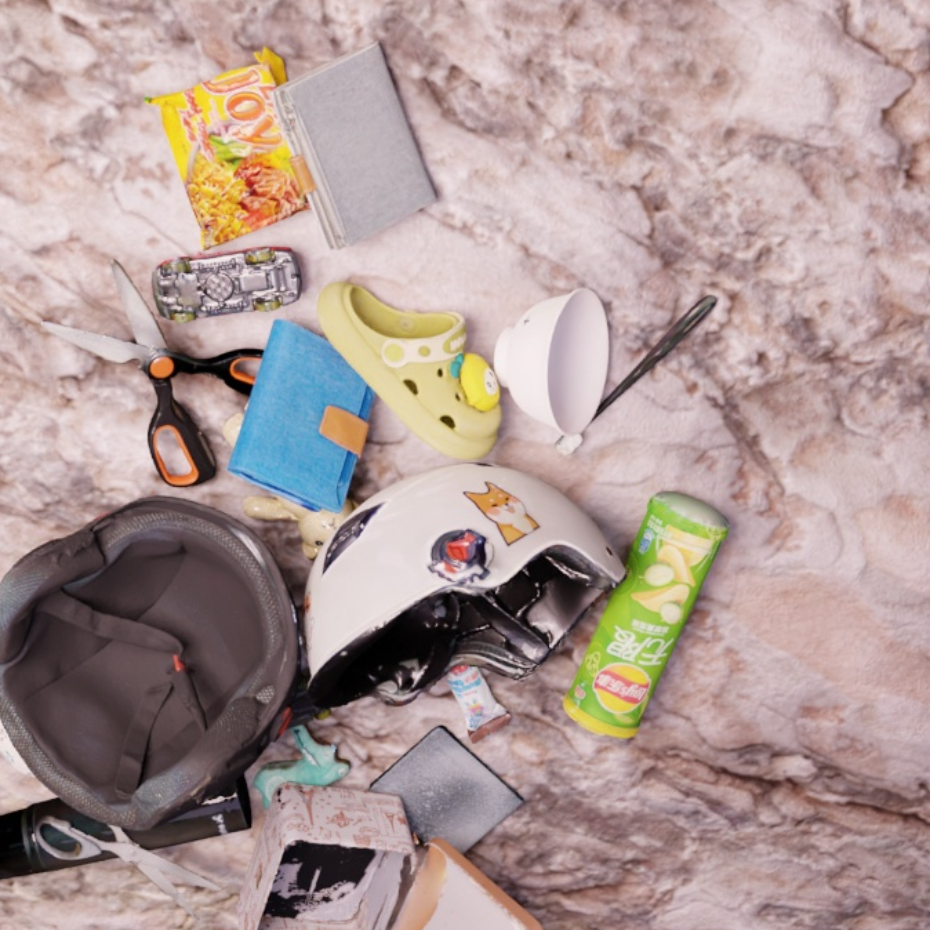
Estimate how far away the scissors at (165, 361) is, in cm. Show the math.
Edge pixels: (47, 320), (185, 486)
Real span across the line of sight ≈ 17.3 cm
Span in pixels = √((185 - 47)² + (486 - 320)²) = 216 px
Focal length ≈ 1270 px
Distance = focal length × real span / span in pixels = 1270 × 17.3 / 216 = 101.7 cm
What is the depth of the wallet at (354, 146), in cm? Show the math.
Edge pixels: (324, 64), (386, 229)
Real span across the line of sight ≈ 13.5 cm
Span in pixels = √((386 - 324)² + (229 - 64)²) = 176 px
Distance = focal length × real span / span in pixels = 1270 × 13.5 / 176 = 97.4 cm
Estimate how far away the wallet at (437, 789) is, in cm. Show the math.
Edge pixels: (406, 751), (486, 834)
Real span across the line of sight ≈ 10.9 cm
Span in pixels = √((486 - 406)² + (834 - 751)²) = 115 px
Distance = focal length × real span / span in pixels = 1270 × 10.9 / 115 = 120.4 cm
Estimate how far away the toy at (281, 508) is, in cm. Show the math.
Edge pixels: (234, 414), (312, 560)
Real span across the line of sight ≈ 13.8 cm
Span in pixels = √((312 - 234)² + (560 - 414)²) = 166 px
Distance = focal length × real span / span in pixels = 1270 × 13.8 / 166 = 105.6 cm
